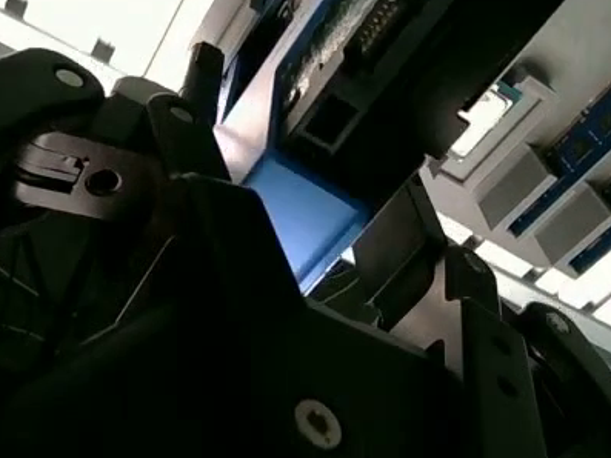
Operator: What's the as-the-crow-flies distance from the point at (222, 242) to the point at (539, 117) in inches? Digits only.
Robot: 8.2
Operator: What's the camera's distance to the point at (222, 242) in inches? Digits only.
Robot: 3.2
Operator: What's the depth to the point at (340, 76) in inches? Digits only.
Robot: 3.8
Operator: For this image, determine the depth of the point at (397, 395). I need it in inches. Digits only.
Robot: 3.4
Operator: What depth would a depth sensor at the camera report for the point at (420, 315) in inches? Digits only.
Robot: 4.6
